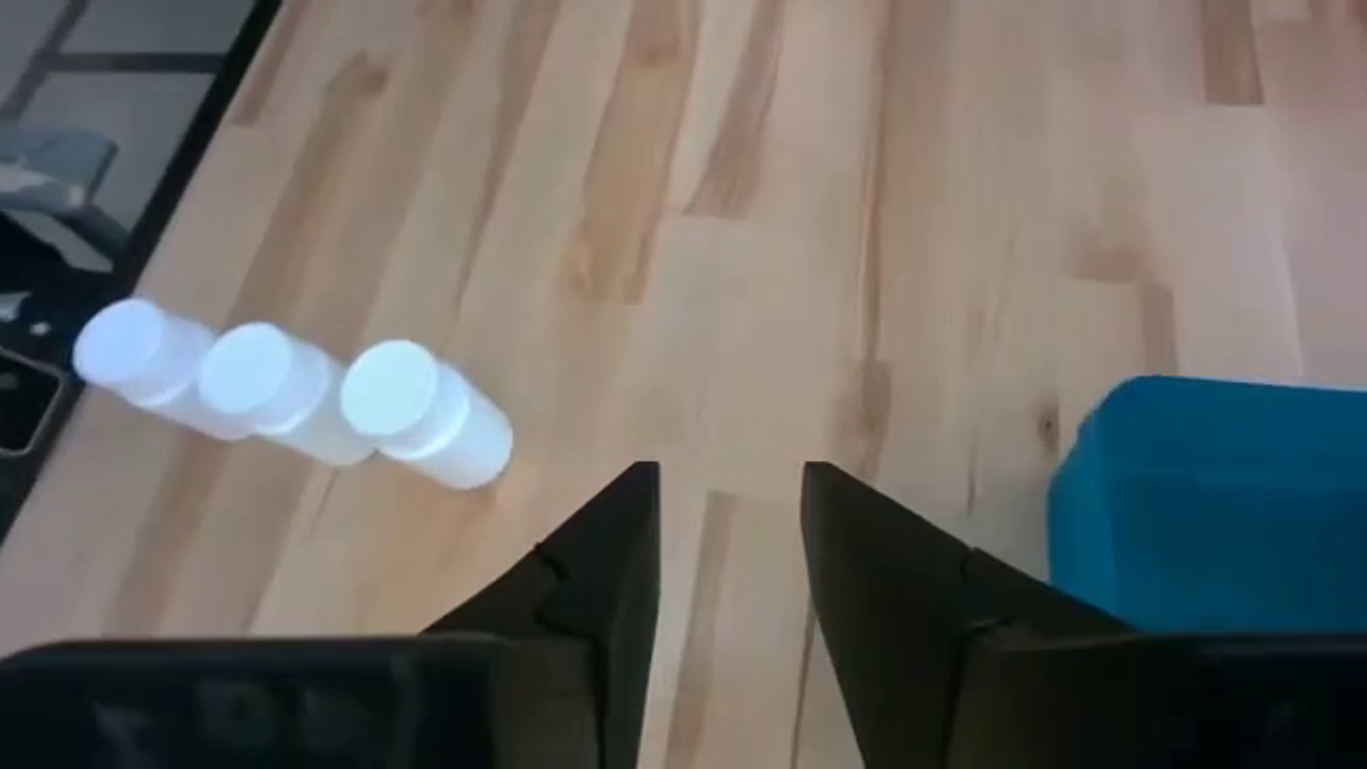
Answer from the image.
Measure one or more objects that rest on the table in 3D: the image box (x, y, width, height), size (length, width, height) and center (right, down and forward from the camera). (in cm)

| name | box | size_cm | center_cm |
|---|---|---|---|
| white plastic bottle | [342, 340, 171, 149] | [3.8, 3.6, 7.2] | [-9.4, 1.7, 27.0] |

